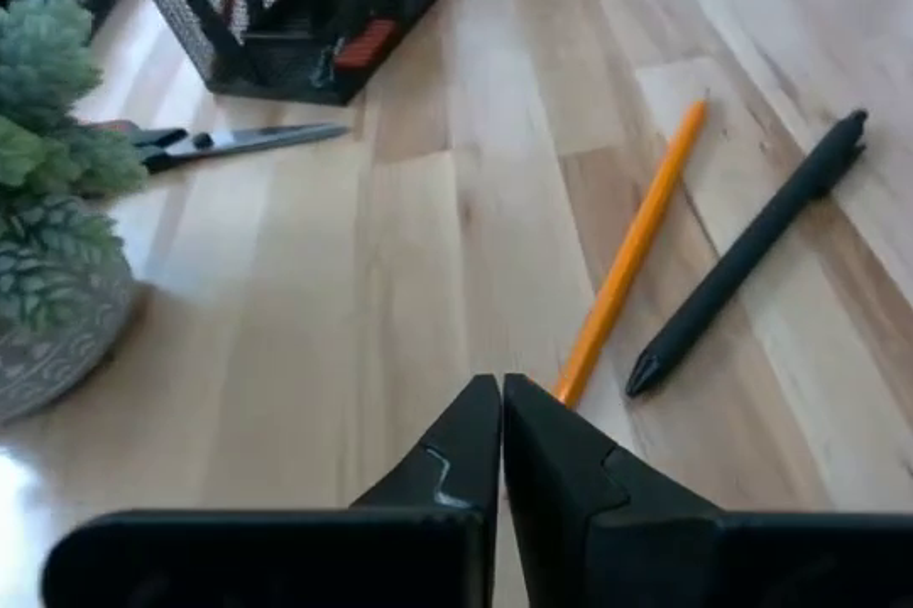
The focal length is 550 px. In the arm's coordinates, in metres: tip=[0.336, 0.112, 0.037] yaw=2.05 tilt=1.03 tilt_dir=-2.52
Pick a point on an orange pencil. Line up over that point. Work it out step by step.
Orange pencil: pixel (634, 247)
Going straight down, the gripper lands at: (543, 495)
Gap right in the picture ≈ 0.039 m
Gap up in the picture ≈ 0.080 m
Picture right, in the arm's axes = (cos(yaw), sin(yaw)) = (cos(2.05), sin(2.05)) = (-0.461, 0.887)
Picture up, in the arm's axes = (-sin(yaw), cos(yaw)) = (-0.887, -0.461)
Move = gap right * picture right + gap up * picture up = 0.039 * (-0.461, 0.887) + 0.080 * (-0.887, -0.461) = (-0.089, -0.002) m
Target = tip + move = (0.336, 0.112) + (-0.089, -0.002) = (0.247, 0.110) m
Length of the move = sqrt((-0.089)^2 + (-0.002)^2) = 0.089 m
Lined up already (within 0.02 m)? 0.089 >= 0.02, so no
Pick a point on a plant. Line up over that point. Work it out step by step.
Plant: pixel (10, 157)
Going straight down, the gripper lands at: (543, 495)
Gap right in the picture ≈ -0.129 m
Gap up in the picture ≈ 0.072 m
Picture right, in the arm's axes = (cos(yaw), sin(yaw)) = (cos(2.05), sin(2.05)) = (-0.461, 0.887)
Picture up, in the arm's axes = (-sin(yaw), cos(yaw)) = (-0.887, -0.461)
Move = gap right * picture right + gap up * picture up = -0.129 * (-0.461, 0.887) + 0.072 * (-0.887, -0.461) = (-0.004, -0.148) m
Target = tip + move = (0.336, 0.112) + (-0.004, -0.148) = (0.332, -0.036) m
Length of the move = sqrt((-0.004)^2 + (-0.148)^2) = 0.148 m
Lined up already (within 0.02 m)? 0.148 >= 0.02, so no
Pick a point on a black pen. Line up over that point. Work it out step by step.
Black pen: pixel (837, 151)
Going straight down, the gripper lands at: (543, 495)
Gap right in the picture ≈ 0.115 m
Gap up in the picture ≈ 0.111 m
Picture right, in the arm's axes = (cos(yaw), sin(yaw)) = (cos(2.05), sin(2.05)) = (-0.461, 0.887)
Picture up, in the arm's axes = (-sin(yaw), cos(yaw)) = (-0.887, -0.461)
Move = gap right * picture right + gap up * picture up = 0.115 * (-0.461, 0.887) + 0.111 * (-0.887, -0.461) = (-0.151, 0.051) m
Target = tip + move = (0.336, 0.112) + (-0.151, 0.051) = (0.185, 0.163) m
Length of the move = sqrt((-0.151)^2 + 0.051^2) = 0.159 m
Lined up already (within 0.02 m)? 0.159 >= 0.02, so no
